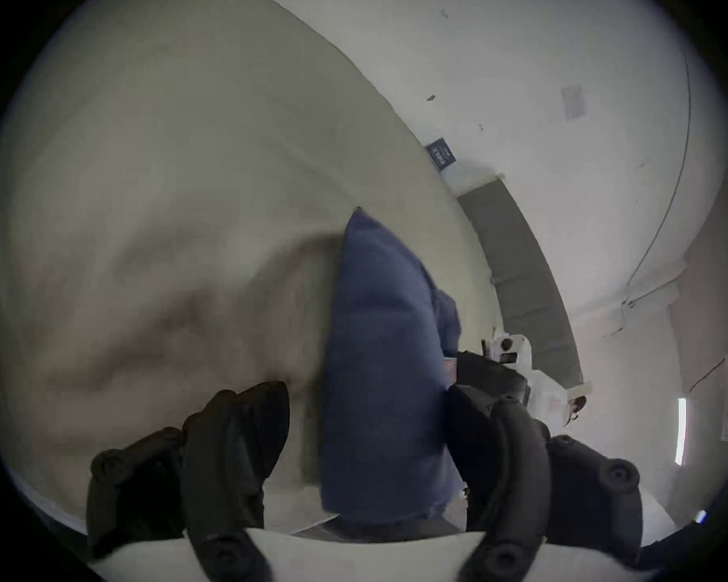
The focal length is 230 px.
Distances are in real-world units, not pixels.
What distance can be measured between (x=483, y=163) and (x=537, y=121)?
43.4 centimetres

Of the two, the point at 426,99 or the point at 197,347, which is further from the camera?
the point at 426,99

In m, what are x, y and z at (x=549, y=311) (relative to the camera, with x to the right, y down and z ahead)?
(0.722, 0.082, 0.688)

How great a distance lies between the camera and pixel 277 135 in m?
0.14

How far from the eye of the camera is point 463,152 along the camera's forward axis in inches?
39.92

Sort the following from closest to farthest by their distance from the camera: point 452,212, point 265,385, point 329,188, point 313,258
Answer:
point 265,385
point 313,258
point 329,188
point 452,212

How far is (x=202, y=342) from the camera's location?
0.235ft

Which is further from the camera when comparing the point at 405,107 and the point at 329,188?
the point at 405,107

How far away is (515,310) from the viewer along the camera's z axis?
77.9 cm

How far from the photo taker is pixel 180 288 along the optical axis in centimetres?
6.8

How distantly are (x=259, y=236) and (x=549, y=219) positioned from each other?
2.11m

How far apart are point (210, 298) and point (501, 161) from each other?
4.902 feet

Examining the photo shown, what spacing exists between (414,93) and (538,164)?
2.966ft

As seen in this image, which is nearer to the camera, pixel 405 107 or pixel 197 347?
pixel 197 347

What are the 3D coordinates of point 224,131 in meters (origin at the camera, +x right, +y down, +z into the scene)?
(-0.084, -0.096, 0.098)

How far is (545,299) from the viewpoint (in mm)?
715

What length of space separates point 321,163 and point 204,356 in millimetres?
170

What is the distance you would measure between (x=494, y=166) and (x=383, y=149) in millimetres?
1144

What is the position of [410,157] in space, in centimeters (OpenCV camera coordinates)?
(12.0, -34.7, 51.7)

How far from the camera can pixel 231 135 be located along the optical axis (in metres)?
0.10

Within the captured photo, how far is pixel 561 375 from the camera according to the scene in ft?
1.88

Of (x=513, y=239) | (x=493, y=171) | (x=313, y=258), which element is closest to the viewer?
(x=313, y=258)

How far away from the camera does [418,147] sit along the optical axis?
750 millimetres
